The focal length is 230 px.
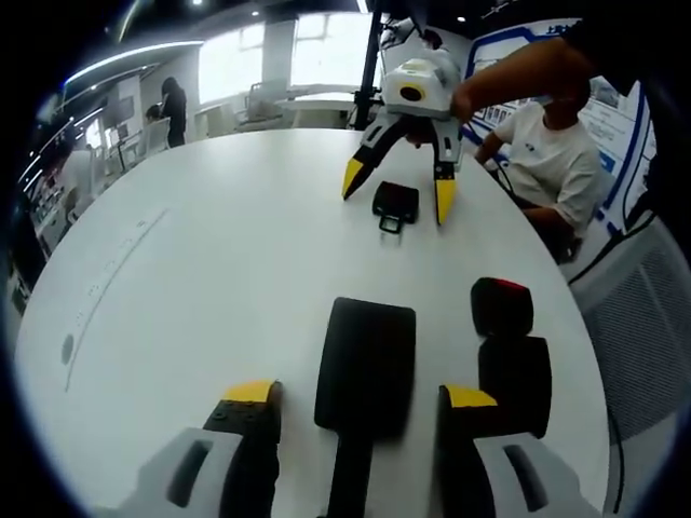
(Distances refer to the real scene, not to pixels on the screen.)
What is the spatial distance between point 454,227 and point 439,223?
0.080 feet

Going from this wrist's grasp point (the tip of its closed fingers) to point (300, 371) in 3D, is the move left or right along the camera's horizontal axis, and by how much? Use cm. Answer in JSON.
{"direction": "left", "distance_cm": 3.7}

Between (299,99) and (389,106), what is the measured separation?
1.876 metres

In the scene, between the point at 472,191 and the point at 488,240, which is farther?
the point at 472,191

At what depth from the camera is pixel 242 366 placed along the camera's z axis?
12.5 centimetres

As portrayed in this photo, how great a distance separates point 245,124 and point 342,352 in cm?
247.3

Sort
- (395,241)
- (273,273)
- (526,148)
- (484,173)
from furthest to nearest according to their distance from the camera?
(526,148)
(484,173)
(395,241)
(273,273)

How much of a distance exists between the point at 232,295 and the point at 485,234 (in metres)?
0.279

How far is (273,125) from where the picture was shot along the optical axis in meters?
1.716

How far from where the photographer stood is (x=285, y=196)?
0.851 feet

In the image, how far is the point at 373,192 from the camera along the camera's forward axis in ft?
0.921

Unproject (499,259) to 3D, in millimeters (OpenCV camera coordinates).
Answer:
(160, -19, 218)

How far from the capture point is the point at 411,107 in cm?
19.9

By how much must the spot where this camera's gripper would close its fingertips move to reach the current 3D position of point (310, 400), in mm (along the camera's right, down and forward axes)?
(-30, 14, 2)

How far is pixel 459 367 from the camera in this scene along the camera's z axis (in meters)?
0.137

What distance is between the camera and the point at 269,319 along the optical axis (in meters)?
0.150

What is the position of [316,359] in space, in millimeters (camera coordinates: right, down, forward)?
(-24, 52, 135)

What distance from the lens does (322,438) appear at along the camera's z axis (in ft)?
0.337

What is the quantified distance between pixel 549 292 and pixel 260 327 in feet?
0.959

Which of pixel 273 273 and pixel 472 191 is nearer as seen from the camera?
pixel 273 273

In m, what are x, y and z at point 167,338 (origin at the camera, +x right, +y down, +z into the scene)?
(-0.144, 0.047, 0.126)

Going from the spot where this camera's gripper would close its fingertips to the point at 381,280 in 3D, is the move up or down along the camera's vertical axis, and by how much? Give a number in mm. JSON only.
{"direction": "up", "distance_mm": 56}

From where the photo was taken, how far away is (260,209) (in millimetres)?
237

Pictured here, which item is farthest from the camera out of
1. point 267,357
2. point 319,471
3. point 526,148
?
point 526,148

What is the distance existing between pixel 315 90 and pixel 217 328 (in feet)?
11.563

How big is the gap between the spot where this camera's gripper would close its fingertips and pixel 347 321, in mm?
36

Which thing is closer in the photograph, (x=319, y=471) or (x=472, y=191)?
(x=319, y=471)
